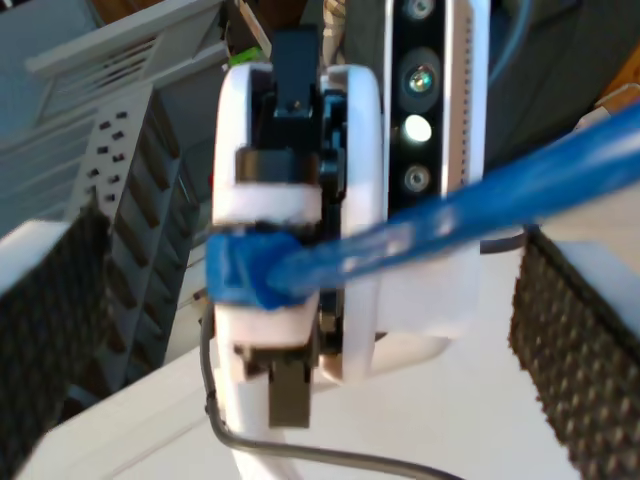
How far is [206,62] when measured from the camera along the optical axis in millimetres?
3228

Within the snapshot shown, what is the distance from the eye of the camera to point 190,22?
2.955 m

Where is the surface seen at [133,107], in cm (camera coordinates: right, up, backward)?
(-98.7, 66.4, -312.1)

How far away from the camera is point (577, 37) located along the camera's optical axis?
1.300 metres

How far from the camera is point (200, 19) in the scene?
2.969 m

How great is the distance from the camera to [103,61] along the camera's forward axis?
9.533ft

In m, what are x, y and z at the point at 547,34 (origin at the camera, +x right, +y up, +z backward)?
(0.427, 0.395, -1.191)

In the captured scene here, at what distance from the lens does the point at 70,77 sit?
2.896 metres

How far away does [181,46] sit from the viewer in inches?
120.52

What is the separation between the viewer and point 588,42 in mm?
1357
